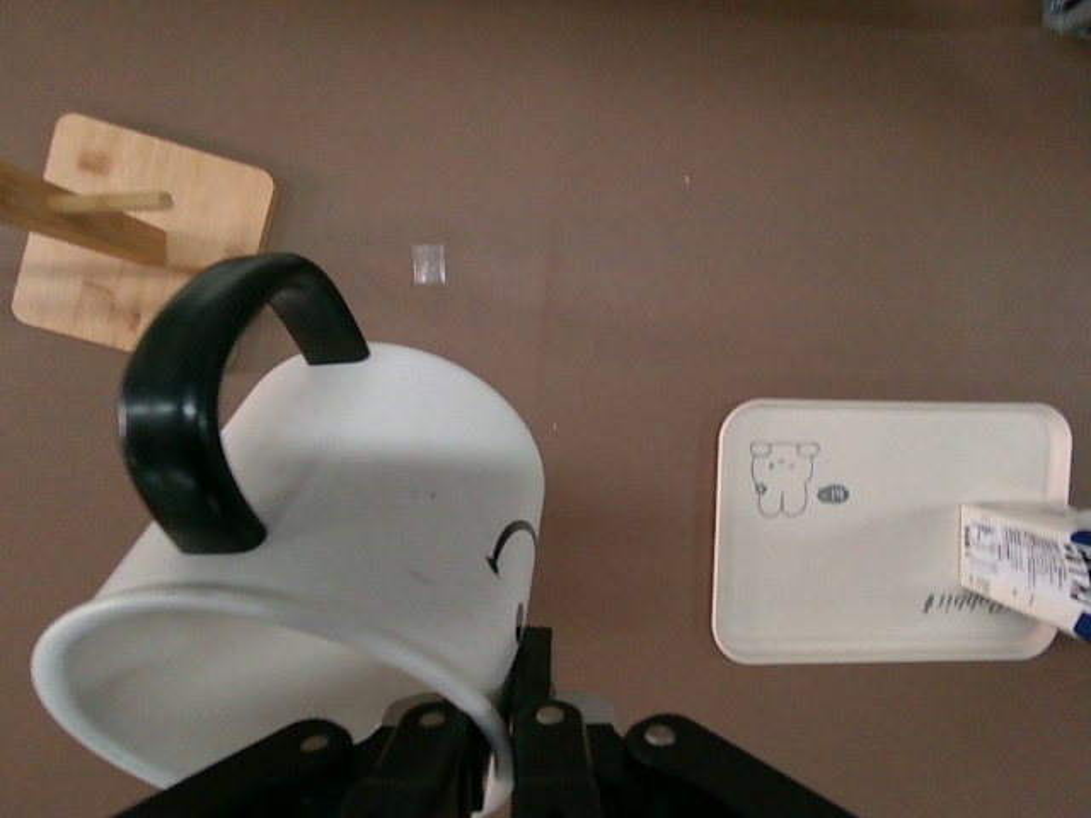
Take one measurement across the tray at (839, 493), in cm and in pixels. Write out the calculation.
True size ≈ 21.9 cm
Opposite edges: (889, 660), (893, 403)
Apparent size = √((893 − 889)² + (660 − 403)²) = 257 px
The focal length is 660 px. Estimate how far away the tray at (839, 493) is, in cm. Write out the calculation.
Distance = focal length × true size / apparent size = 660 × 21.9 / 257 = 56.2 cm
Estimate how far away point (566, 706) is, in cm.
12.1
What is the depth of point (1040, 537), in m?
0.480
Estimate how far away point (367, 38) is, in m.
0.503
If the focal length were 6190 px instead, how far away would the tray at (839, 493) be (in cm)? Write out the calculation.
Distance = focal length × true size / apparent size = 6190 × 21.9 / 257 = 527.5 cm
